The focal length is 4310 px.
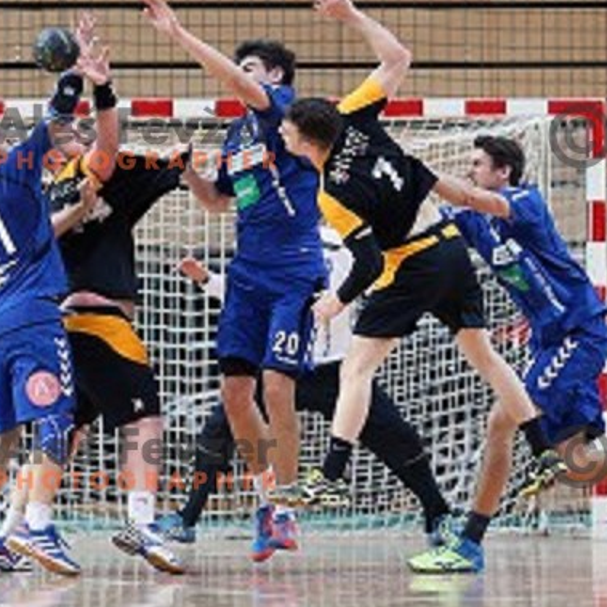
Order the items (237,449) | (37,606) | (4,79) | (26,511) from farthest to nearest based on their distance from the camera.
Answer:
(4,79) > (237,449) > (26,511) > (37,606)

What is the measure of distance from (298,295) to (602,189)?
177 inches

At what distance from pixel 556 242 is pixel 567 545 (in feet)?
11.8

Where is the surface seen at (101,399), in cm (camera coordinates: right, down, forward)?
(-82, 39, 1745)

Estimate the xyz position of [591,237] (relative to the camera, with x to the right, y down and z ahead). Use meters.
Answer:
(1.47, -0.33, 21.99)

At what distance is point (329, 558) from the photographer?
2036 centimetres

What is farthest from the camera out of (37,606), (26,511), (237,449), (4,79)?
(4,79)

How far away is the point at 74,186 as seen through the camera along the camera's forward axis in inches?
704

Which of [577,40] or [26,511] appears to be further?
[577,40]

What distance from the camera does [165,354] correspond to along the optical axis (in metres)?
23.8

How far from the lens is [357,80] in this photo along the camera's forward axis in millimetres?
29316

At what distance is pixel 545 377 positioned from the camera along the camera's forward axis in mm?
18545

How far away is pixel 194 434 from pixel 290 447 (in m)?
6.08

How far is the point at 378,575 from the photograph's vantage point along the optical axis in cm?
1788

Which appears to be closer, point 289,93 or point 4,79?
point 289,93

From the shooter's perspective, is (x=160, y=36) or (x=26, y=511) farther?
(x=160, y=36)

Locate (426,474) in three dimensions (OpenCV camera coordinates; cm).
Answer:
(55, 77, 1931)

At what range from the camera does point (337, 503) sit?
54.8 feet

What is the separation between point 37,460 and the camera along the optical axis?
17006mm

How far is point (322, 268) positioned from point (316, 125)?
5.48 feet

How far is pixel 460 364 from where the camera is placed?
23.8 meters

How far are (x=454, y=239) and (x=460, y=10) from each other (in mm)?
12651

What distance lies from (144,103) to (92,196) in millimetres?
3449
